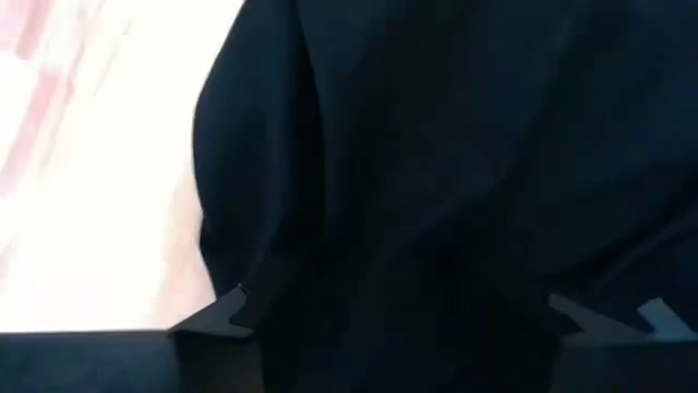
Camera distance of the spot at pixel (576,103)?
approximately 0.099 m
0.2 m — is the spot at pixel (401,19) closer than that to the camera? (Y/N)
Y
